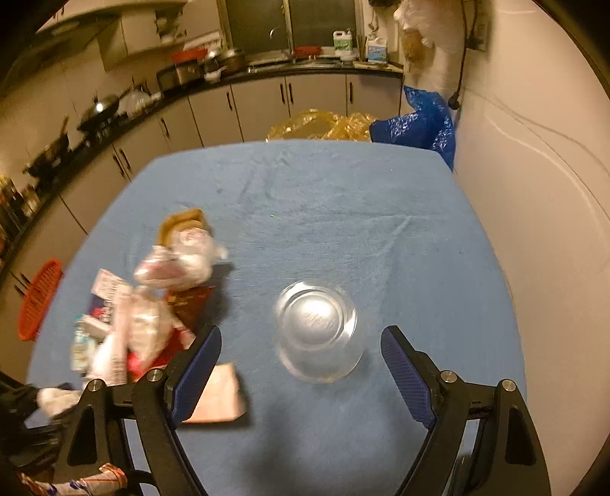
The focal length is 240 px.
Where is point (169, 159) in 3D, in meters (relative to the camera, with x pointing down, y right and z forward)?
(-0.260, -0.326, 0.477)

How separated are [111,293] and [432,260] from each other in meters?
0.38

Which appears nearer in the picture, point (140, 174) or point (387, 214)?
point (387, 214)

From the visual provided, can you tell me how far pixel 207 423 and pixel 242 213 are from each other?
0.26m

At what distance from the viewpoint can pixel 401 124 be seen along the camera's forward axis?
549 millimetres

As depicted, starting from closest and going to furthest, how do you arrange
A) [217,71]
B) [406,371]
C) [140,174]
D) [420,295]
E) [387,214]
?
[406,371] < [420,295] < [387,214] < [140,174] < [217,71]

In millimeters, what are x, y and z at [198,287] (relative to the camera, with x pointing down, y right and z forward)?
(22, -94, 200)

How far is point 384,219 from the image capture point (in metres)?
0.28

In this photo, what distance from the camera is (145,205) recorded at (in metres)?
0.36

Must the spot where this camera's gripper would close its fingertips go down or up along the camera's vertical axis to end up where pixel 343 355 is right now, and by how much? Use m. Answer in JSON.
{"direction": "down", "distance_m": 0.043}

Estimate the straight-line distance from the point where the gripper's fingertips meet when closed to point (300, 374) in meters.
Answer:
0.08

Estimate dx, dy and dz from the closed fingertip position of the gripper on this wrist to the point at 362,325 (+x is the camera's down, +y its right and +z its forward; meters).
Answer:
(0.020, 0.056, 0.075)

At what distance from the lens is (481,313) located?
193mm

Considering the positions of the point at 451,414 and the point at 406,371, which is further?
the point at 406,371

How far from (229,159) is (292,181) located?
16.9cm

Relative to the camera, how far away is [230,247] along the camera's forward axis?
10.85 inches

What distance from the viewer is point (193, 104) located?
1263 mm

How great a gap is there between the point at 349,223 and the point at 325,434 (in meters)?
0.23

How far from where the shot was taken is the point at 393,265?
0.24 metres

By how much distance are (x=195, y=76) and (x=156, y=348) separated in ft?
6.04

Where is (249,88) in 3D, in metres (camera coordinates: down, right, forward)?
(-1.119, -0.328, 1.167)

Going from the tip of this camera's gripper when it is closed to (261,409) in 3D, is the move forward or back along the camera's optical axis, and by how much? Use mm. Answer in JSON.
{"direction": "forward", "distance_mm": 35}

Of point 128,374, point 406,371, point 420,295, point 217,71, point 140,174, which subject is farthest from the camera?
point 217,71

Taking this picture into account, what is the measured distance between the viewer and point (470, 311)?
0.20m

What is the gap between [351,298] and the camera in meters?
0.22

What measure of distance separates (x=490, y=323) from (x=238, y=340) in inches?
10.34

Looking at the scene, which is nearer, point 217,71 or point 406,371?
point 406,371
